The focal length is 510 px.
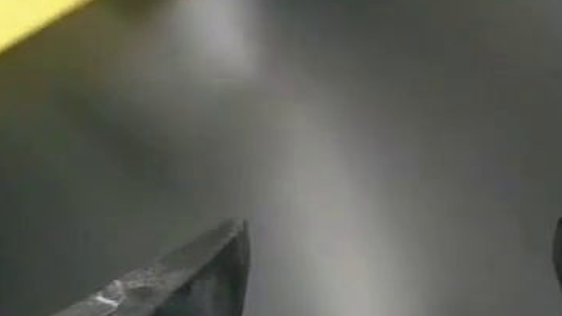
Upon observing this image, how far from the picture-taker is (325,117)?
13.27 inches

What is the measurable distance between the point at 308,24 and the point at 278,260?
0.17 metres

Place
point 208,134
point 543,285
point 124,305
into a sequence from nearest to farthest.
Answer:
point 124,305 → point 543,285 → point 208,134

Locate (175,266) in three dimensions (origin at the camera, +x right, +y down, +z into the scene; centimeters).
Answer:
(-1.6, 1.7, 8.5)

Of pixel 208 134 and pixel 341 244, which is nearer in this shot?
pixel 341 244

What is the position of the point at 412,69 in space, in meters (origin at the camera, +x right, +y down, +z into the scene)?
(0.086, -0.058, 0.327)

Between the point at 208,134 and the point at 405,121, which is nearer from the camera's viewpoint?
the point at 405,121

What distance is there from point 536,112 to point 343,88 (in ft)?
0.41

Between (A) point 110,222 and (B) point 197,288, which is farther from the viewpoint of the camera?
(A) point 110,222

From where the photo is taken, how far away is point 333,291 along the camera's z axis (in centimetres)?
29.5

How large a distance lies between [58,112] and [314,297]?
249 millimetres

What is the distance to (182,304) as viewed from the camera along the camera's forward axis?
0.08 metres

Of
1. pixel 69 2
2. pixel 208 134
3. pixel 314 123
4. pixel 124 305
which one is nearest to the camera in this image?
pixel 124 305

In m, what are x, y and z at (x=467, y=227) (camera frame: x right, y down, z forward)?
(0.106, 0.040, 0.280)

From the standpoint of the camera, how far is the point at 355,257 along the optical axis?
0.30 m

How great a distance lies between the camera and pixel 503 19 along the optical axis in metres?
0.32

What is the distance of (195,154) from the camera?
0.36 metres

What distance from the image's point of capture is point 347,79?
34.1 cm

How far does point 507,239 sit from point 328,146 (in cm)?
12.4

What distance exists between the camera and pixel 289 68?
0.36 metres

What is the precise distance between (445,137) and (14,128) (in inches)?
12.79

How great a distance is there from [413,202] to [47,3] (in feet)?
1.09

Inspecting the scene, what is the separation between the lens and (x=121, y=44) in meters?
0.42
